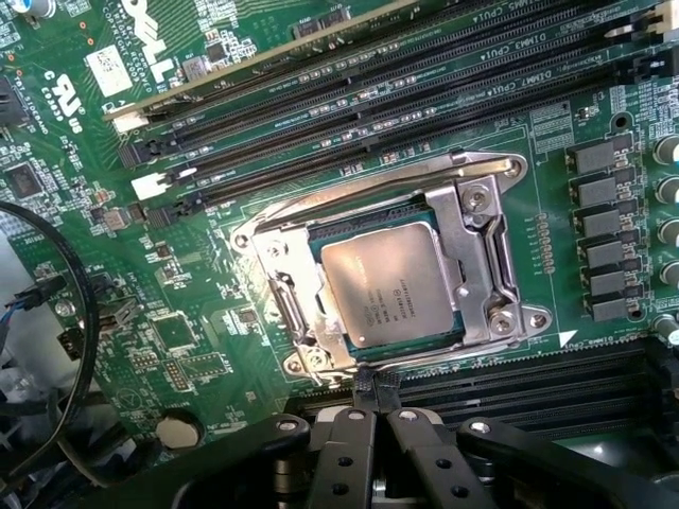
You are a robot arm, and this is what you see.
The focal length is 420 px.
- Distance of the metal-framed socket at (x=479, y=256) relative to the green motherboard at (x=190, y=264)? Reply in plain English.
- The green motherboard at (x=190, y=264) and the metal-framed socket at (x=479, y=256) sit about 10.6 cm from each other.
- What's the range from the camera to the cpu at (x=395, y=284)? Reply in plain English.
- The distance between the lens and the cpu at (x=395, y=284) is 14.3 cm.
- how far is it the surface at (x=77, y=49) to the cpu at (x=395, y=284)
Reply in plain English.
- The distance of the surface at (x=77, y=49) from the cpu at (x=395, y=284) is about 13.1 cm.
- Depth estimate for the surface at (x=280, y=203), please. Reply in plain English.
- From the look of it, the surface at (x=280, y=203) is 14.5 cm from the camera.
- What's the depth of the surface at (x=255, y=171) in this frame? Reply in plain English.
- From the viewpoint of this photo, the surface at (x=255, y=171) is 14.1 cm away.
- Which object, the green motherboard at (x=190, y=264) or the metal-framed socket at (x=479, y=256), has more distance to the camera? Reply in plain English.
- Between the metal-framed socket at (x=479, y=256) and the green motherboard at (x=190, y=264), the one that lies farther from the camera is the green motherboard.
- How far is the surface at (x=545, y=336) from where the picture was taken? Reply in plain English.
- From where the picture was taken, the surface at (x=545, y=336) is about 15.3 cm away.
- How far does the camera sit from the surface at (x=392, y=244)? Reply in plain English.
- The distance from the camera to the surface at (x=392, y=244) is 13.8 cm.
